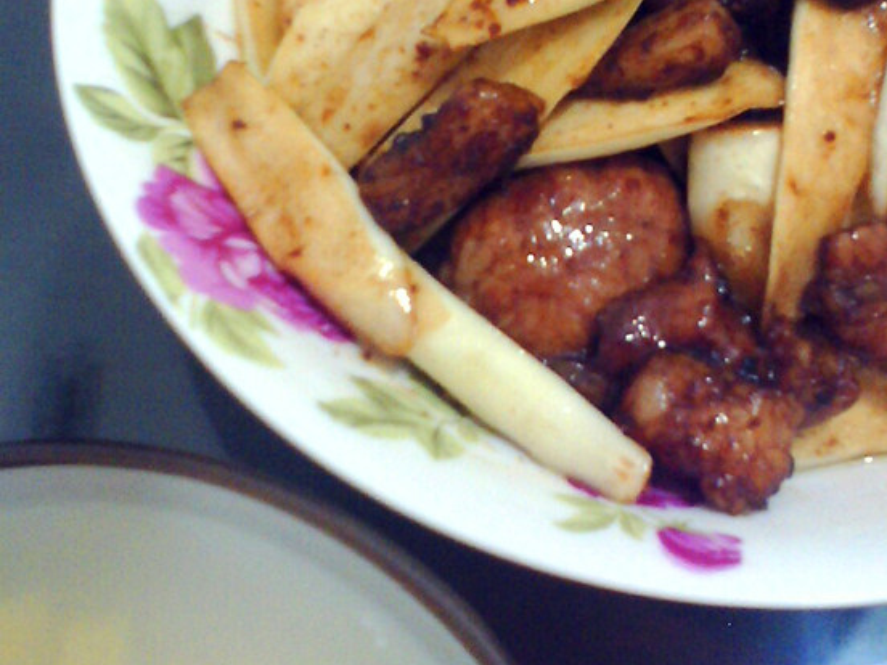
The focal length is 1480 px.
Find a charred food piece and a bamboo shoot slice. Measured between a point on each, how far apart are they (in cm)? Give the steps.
Charred food piece: pixel (698, 386), depth ~ 26.3 cm
Bamboo shoot slice: pixel (394, 285), depth ~ 25.7 cm
Offset across the image ~ 5.7 cm
Depth offset = 26.3 - 25.7 = 0.6 cm
Straight-line distance = sqrt(offset across the image**2 + depth offset**2) = sqrt(5.7**2 + 0.6**2) = 5.7 cm
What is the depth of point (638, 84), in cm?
28.2
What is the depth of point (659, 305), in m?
0.270
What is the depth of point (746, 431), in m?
0.257
